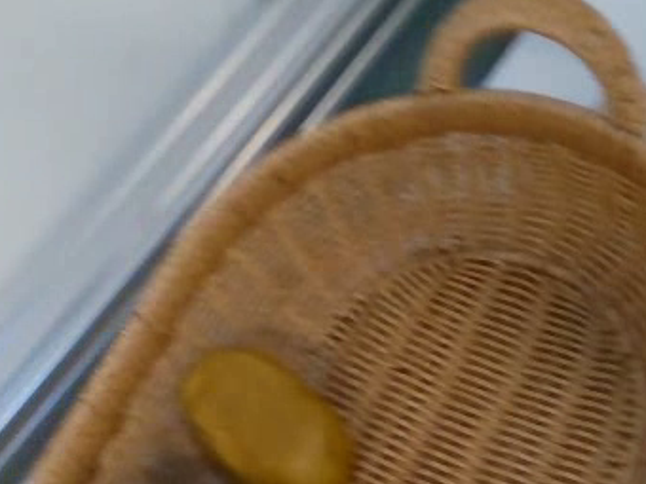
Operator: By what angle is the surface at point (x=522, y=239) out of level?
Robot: About 32 degrees.
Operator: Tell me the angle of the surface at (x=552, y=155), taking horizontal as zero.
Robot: About 78 degrees.
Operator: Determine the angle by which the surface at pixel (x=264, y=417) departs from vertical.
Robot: About 83 degrees.
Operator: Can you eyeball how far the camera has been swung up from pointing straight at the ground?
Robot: About 43 degrees.
